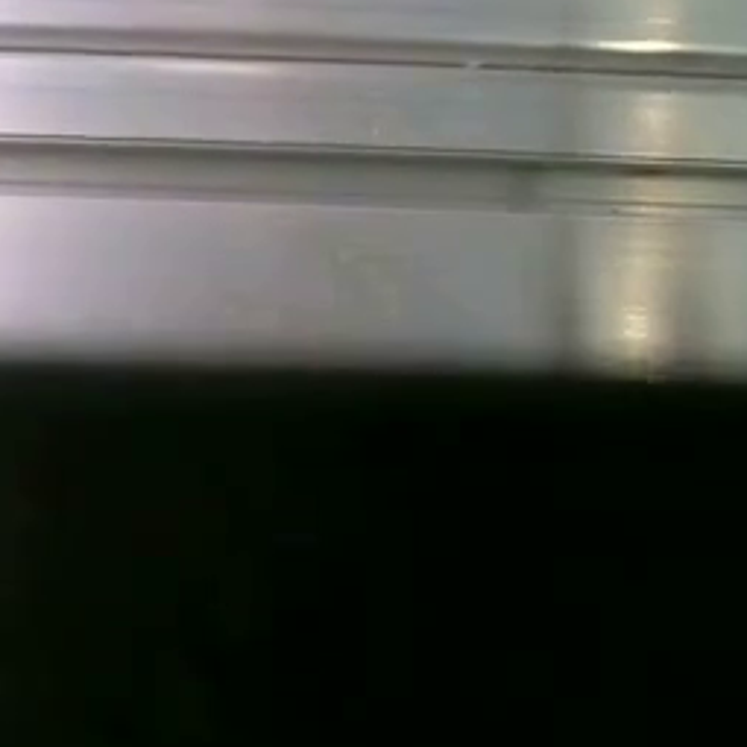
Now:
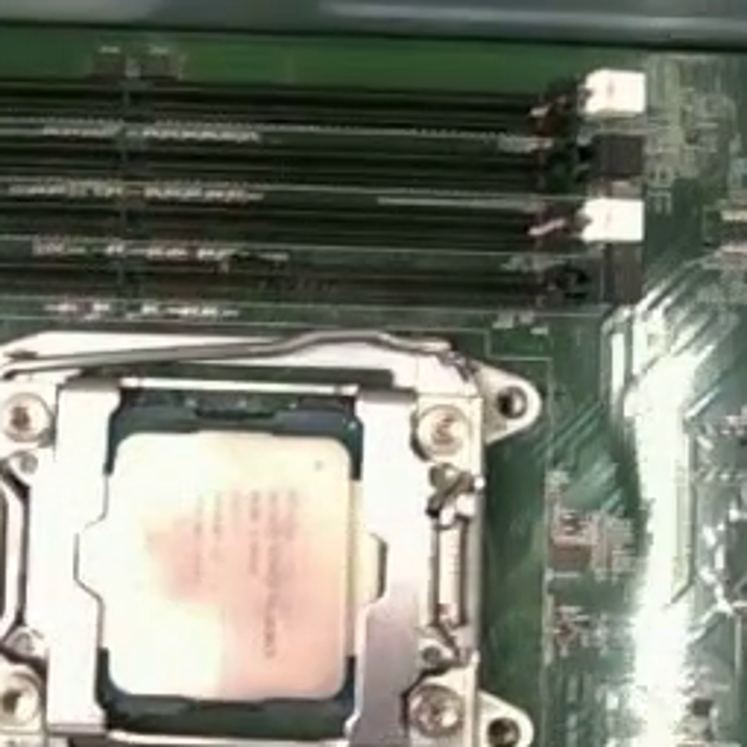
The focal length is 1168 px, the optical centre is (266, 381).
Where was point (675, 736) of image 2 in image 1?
out of view
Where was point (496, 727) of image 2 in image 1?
out of view
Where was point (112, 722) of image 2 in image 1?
out of view
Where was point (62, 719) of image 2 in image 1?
out of view
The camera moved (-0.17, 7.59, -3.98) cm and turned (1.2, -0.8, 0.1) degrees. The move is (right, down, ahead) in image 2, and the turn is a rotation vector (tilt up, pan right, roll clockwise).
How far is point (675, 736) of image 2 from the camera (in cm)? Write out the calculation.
Match in image 1: out of view, so can't triangulate
Depth by eye ≈ 19.8 cm
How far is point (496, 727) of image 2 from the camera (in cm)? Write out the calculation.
Match in image 1: out of view, so can't triangulate
Depth by eye ≈ 19.8 cm
